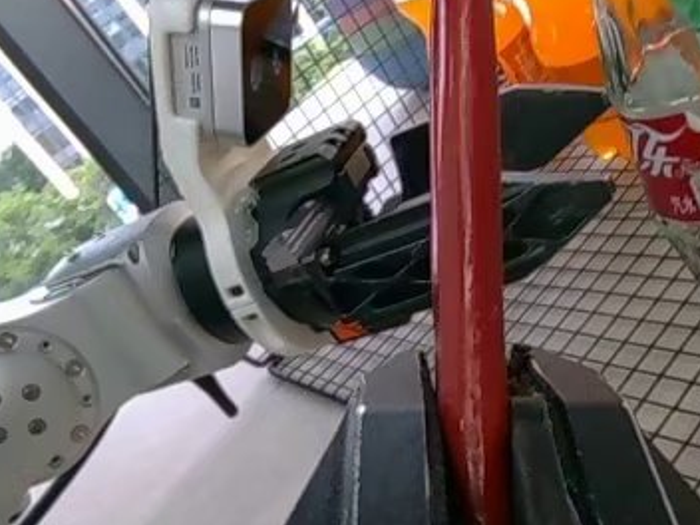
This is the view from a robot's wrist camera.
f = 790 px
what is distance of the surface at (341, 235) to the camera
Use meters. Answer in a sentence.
The camera depth at the surface at (341, 235) is 0.237 meters.
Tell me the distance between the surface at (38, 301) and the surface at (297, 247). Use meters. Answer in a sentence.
The Euclidean distance from the surface at (38, 301) to the surface at (297, 247) measures 0.088 meters.
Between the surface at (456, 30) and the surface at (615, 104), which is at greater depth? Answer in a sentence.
Of the surface at (456, 30) and the surface at (615, 104), the more distant from the viewpoint is the surface at (615, 104).
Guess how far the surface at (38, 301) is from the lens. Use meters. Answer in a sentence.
Looking through the camera, the surface at (38, 301) is about 0.257 meters away.
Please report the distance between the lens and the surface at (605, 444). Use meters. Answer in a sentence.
The image puts the surface at (605, 444) at a depth of 0.069 meters.
